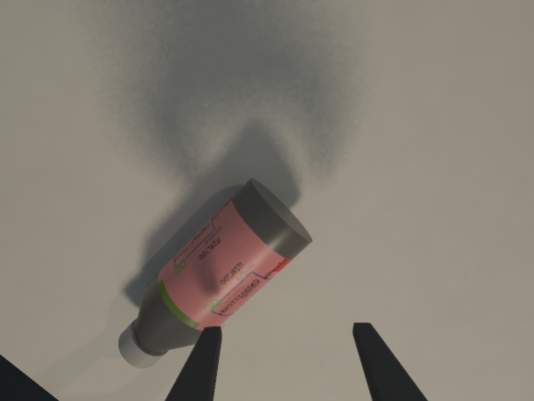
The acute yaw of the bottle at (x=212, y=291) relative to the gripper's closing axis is 43°.
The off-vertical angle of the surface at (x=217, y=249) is 46°.
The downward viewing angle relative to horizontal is 68°.
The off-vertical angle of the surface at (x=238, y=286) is 80°.
